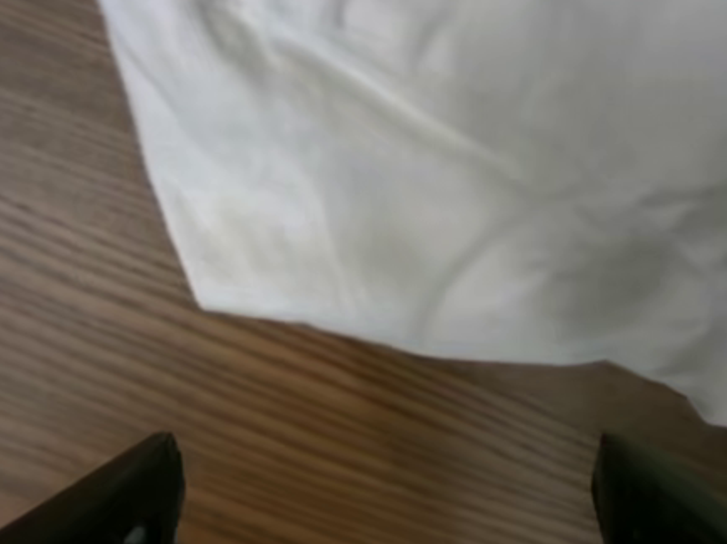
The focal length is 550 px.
The side of the gripper that the cloth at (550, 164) is on is the right.
In the gripper's forward direction, the gap from the tips to the cloth measures 72 millimetres.
